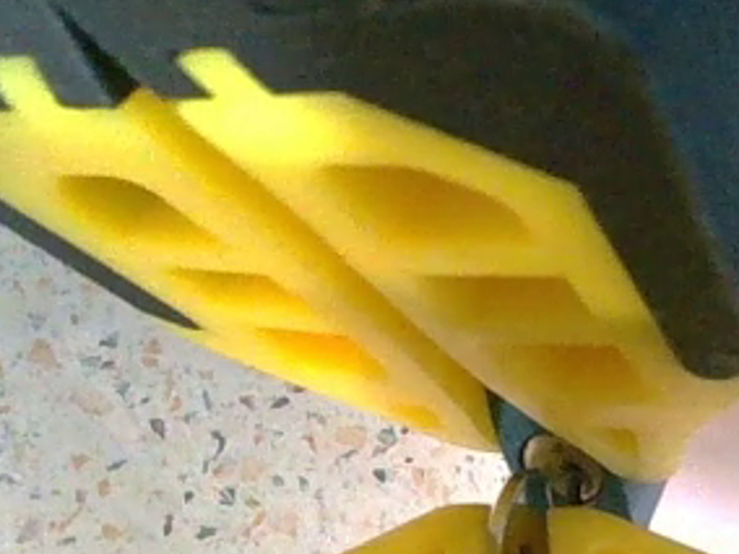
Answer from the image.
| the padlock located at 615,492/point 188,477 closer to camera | the padlock located at 615,492 |
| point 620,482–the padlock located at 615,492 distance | 2 millimetres |
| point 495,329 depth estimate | 64 millimetres |
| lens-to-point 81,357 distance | 151 millimetres |
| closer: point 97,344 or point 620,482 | point 620,482 |
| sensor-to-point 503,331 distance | 64 millimetres |
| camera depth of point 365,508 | 160 millimetres |
